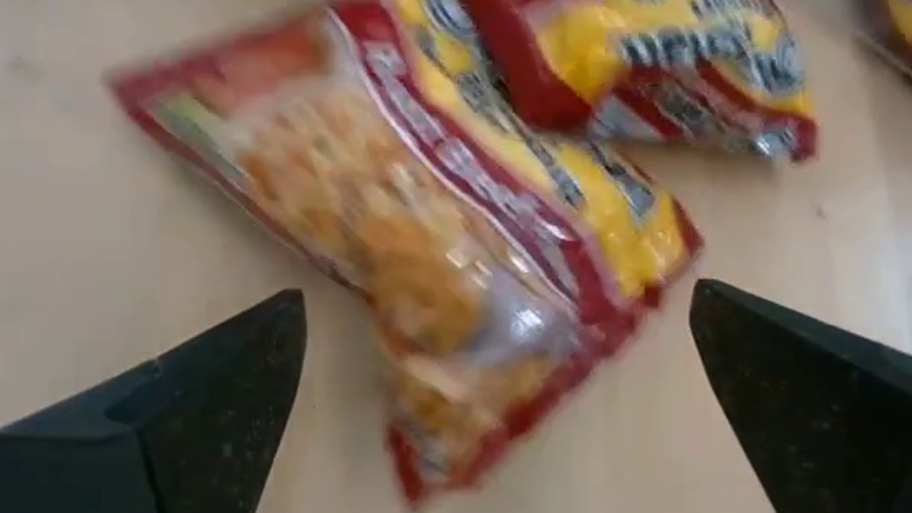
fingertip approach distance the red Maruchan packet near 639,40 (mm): 70
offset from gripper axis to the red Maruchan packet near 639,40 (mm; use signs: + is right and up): +47, +51
